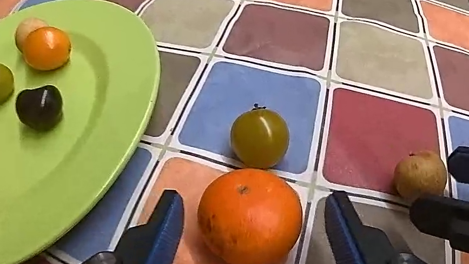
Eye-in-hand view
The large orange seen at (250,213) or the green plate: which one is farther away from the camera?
The green plate.

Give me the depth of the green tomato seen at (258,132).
Approximately 15.0 cm.

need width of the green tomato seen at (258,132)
Approximately 2.7 cm.

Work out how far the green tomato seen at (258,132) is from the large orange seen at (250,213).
Approximately 4.5 cm.

